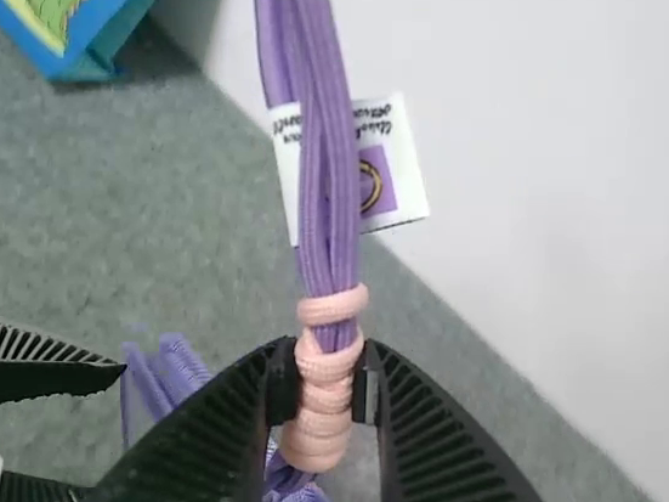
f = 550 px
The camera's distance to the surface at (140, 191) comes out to 51.2 cm.
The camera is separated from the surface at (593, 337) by 47.7 cm.
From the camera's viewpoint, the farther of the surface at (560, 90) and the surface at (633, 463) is the surface at (633, 463).
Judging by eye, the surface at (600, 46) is 38.2 cm from the camera.
